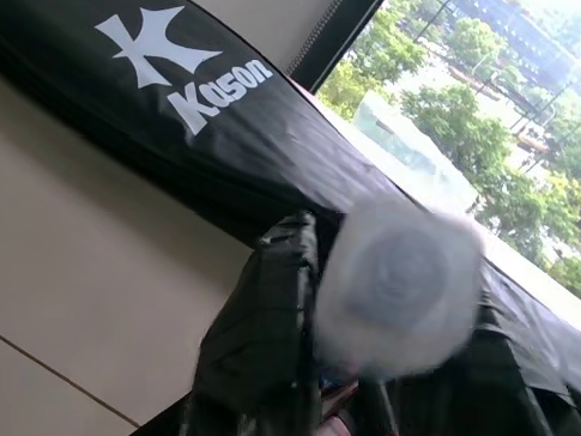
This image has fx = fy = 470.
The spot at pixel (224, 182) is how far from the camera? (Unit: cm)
27 cm
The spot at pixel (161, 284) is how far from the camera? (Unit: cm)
23 cm
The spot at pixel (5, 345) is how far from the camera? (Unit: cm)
17 cm
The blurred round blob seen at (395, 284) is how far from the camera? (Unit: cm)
6 cm
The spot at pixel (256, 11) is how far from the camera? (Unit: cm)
64 cm
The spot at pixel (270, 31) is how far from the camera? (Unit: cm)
65 cm
